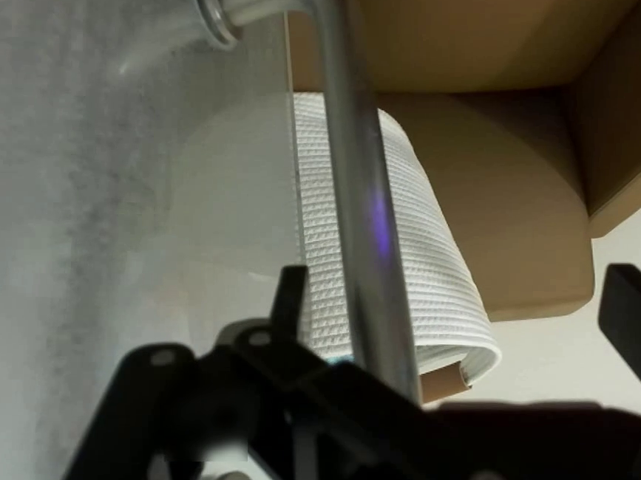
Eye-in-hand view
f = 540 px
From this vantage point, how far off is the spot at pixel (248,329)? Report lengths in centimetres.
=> 11.8 centimetres
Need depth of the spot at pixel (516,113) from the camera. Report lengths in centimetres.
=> 107.6 centimetres
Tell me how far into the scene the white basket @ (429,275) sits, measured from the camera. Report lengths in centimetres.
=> 56.8 centimetres
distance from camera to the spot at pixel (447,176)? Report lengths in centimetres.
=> 101.4 centimetres
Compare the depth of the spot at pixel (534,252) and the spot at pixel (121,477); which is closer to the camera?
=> the spot at pixel (121,477)
